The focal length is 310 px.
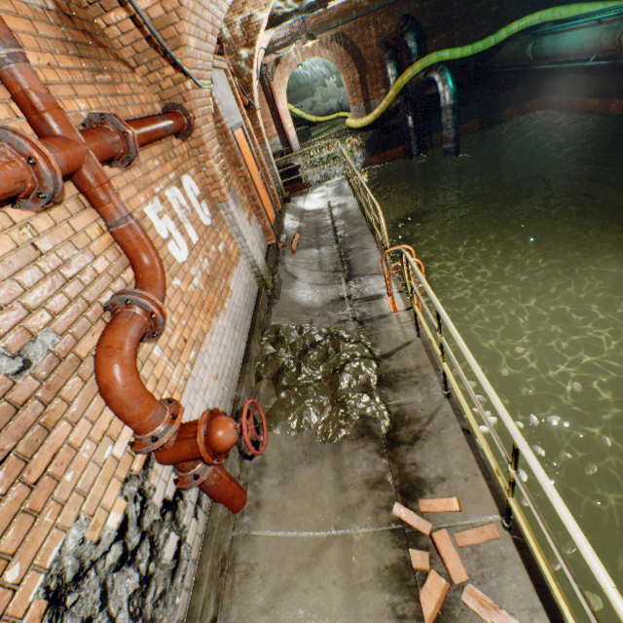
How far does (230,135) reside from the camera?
5.51m

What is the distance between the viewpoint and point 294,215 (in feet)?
29.1

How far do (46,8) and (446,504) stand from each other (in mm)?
4871

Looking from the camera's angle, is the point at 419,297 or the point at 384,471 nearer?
the point at 384,471

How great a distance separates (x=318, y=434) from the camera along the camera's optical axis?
333 centimetres

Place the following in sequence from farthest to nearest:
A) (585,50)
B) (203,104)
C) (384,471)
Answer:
(585,50) → (203,104) → (384,471)

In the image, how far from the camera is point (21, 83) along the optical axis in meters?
1.74

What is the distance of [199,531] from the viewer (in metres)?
2.35

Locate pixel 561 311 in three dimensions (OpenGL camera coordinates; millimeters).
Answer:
(8348, -16, -10414)

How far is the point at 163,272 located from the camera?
244 cm

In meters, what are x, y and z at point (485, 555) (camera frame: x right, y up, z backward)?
(1.30, -1.82, -2.33)

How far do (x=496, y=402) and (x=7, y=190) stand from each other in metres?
2.79

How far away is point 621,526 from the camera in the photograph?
597 centimetres

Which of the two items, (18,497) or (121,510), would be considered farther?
(121,510)

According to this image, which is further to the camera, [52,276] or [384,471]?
[384,471]

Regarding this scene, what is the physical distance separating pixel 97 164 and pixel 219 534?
2.82 m

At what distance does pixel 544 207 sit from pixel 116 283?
59.4ft

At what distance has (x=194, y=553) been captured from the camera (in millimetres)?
2240

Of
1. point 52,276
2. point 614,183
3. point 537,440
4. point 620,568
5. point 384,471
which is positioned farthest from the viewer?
point 614,183

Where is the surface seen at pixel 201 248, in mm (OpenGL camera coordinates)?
(-1284, 730, -3621)

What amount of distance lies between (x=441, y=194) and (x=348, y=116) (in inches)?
371

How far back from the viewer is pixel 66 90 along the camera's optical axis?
2240 mm

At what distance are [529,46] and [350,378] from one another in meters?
15.2
